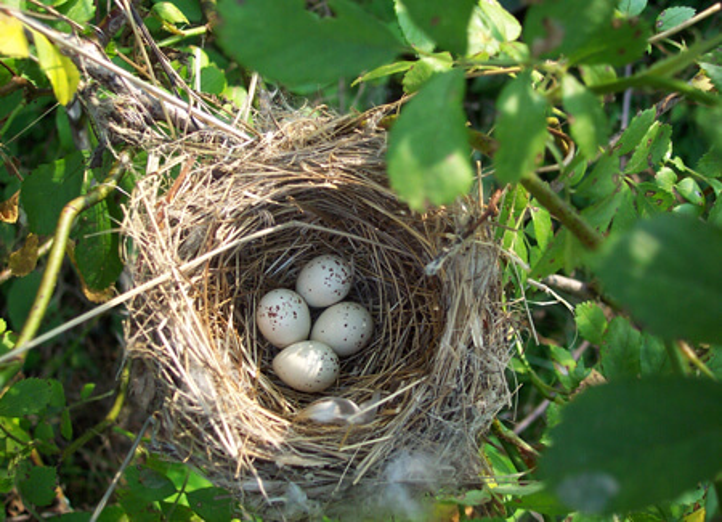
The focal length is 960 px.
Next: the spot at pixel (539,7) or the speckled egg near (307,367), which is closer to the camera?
The spot at pixel (539,7).
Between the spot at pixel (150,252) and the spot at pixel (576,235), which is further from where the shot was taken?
The spot at pixel (150,252).
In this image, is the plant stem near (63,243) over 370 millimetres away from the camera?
No.
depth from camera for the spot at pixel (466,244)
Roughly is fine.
Around 260 millimetres.
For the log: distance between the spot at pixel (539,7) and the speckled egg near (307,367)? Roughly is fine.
Around 151 millimetres.
